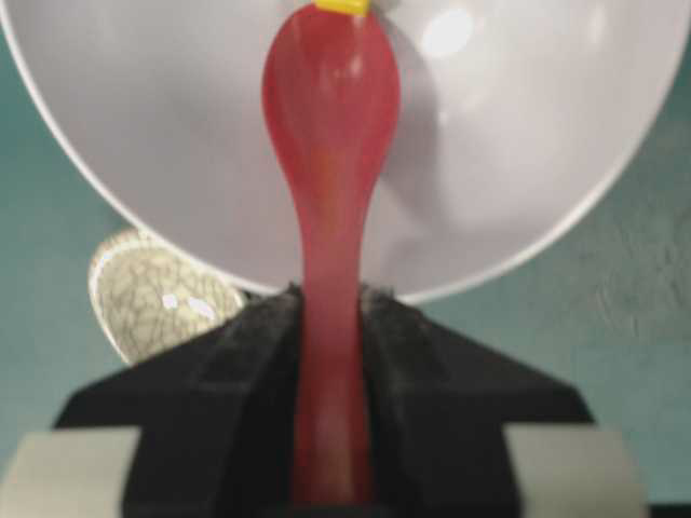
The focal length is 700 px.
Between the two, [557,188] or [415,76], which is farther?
[415,76]

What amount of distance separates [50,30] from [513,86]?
0.389 ft

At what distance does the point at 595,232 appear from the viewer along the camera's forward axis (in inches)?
9.16

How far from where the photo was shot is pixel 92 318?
30.7cm

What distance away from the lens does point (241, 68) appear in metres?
0.20

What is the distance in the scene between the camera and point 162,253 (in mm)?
250

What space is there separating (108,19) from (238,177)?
2.09 inches

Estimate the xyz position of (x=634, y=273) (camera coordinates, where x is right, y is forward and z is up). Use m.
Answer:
(0.099, 0.238, -0.001)

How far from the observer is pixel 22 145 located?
26.3 centimetres

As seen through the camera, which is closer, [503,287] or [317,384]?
[317,384]

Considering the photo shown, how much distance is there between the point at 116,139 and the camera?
18.7 centimetres

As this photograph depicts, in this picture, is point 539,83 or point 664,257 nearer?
point 539,83

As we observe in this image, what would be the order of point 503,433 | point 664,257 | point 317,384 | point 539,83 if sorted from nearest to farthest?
point 503,433, point 317,384, point 539,83, point 664,257

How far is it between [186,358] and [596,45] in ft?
0.39

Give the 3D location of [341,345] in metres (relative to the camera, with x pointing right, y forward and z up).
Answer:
(0.000, 0.152, -0.016)

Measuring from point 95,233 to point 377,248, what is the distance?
139 mm

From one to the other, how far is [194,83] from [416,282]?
0.09 metres

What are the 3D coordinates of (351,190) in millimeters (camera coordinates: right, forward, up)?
(2, 166, 19)

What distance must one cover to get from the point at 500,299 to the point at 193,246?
11.9cm

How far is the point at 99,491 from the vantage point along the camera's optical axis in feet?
0.23

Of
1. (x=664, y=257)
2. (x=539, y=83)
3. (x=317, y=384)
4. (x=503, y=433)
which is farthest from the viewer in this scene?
(x=664, y=257)

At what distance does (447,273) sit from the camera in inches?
7.07

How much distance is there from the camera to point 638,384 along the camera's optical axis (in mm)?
262
